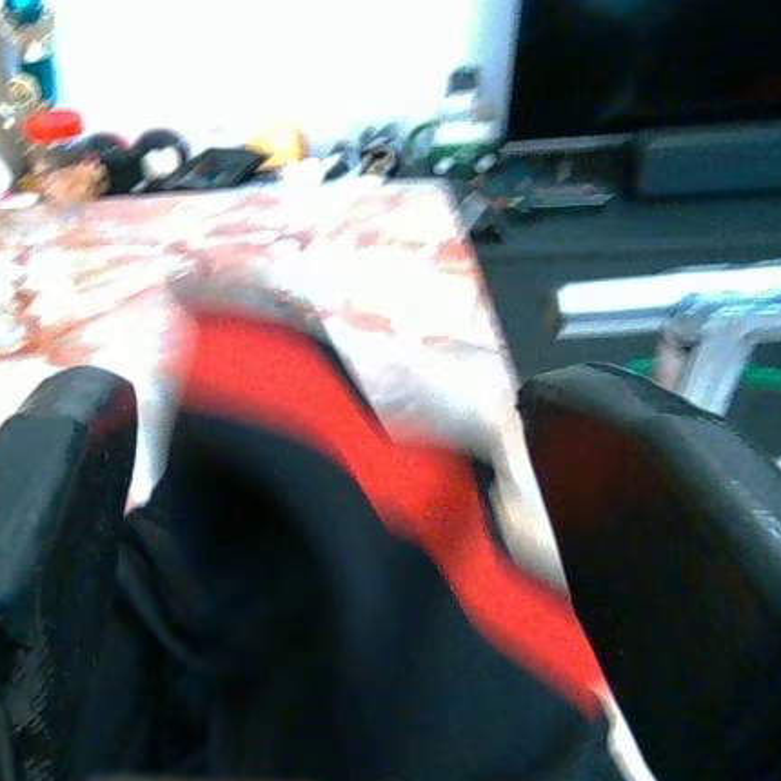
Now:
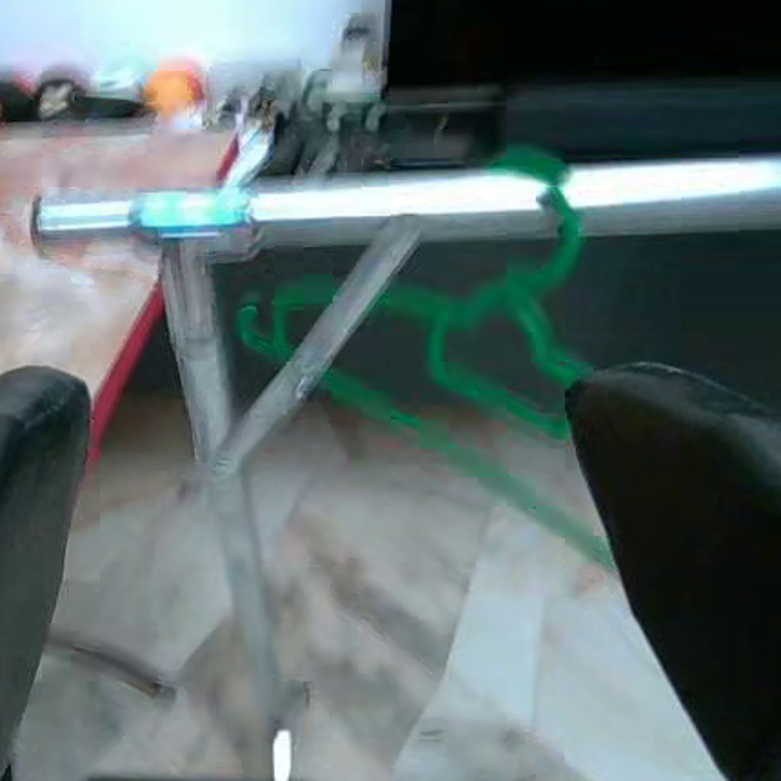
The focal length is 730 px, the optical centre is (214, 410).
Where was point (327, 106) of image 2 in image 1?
[435, 154]
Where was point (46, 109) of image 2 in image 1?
[151, 170]
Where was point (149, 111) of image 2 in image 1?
[268, 170]
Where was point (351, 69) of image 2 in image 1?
[459, 120]
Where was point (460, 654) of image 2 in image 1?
hidden
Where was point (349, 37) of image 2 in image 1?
[456, 90]
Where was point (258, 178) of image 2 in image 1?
hidden
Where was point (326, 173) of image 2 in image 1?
[483, 223]
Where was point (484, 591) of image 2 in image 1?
hidden
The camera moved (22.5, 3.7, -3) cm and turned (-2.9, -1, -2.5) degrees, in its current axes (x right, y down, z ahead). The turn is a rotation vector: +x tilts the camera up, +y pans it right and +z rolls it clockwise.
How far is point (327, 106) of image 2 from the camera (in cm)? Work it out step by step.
Same point in image 1: (435, 154)
Lens distortion: small
With the camera's turn undone = (435, 154) rotated by (2.9, 1, 2.5) degrees = (465, 121)
Parallax in x = 465 − 327 = 138 px
Pixels from centre = 465 − 214 = 251 px
Depth = (focal length × move right − pixels from centre × move ahead) / parallax = (730 × 22.5 − 251 × (-3)) / 138 = (16425 − (-753)) / 138 = 17178 / 138 = 124.5 cm
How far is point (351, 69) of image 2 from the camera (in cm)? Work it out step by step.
Same point in image 1: (459, 120)
Lens distortion: small
With the camera's turn undone = (459, 120) rotated by (2.9, 1, 2.5) degrees = (492, 86)
Parallax in x = 492 − 351 = 141 px
Pixels from centre = 492 − 214 = 278 px
Depth = (focal length × move right − pixels from centre × move ahead) / parallax = (730 × 22.5 − 278 × (-3)) / 141 = (16425 − (-834)) / 141 = 17259 / 141 = 122.4 cm
